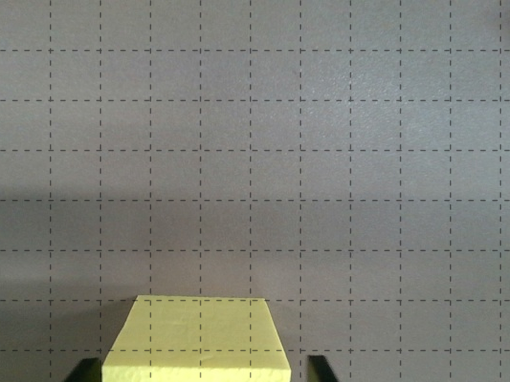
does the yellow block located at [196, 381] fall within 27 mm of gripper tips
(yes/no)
no
